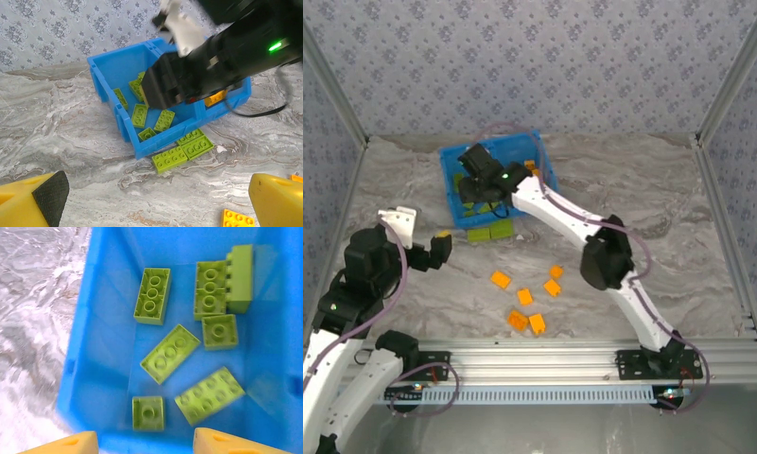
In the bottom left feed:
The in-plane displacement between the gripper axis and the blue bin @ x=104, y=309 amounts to 3.5 centimetres to the left and 3.1 centimetres up.
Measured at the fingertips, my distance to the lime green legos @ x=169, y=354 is 15.2 centimetres.
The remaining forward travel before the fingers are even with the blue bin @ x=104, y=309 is 11.8 centimetres.
